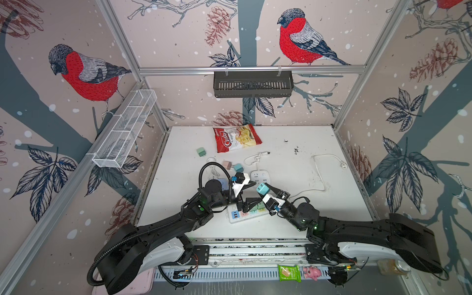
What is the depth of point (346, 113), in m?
1.15
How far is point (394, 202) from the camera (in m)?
0.79
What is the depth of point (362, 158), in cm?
99.2
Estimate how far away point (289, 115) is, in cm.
121.9
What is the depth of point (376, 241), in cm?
47.5
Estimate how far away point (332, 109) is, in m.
1.18
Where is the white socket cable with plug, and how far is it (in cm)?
(250, 160), 105.4 cm
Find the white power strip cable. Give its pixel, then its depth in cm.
(344, 165), 100.5 cm
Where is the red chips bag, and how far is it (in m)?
(227, 139), 1.099 m
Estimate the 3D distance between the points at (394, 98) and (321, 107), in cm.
42.6
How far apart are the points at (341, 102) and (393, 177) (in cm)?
53.5
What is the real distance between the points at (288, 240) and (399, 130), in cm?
66.1
